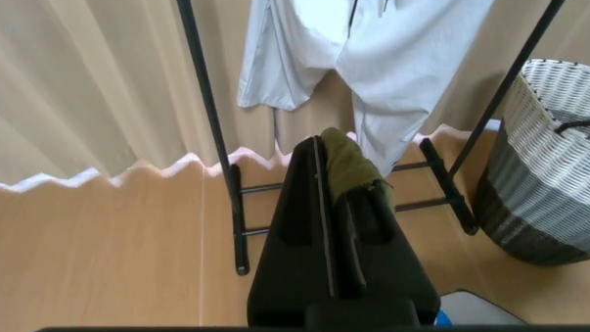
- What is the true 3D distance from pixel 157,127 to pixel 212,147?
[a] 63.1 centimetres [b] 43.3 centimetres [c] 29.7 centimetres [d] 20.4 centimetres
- [d]
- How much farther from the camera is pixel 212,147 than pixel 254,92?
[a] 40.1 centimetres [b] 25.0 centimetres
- [b]
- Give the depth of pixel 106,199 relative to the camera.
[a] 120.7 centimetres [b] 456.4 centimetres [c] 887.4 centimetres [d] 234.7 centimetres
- [a]
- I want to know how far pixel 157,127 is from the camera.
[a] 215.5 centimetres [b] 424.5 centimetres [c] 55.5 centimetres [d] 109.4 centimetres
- [d]
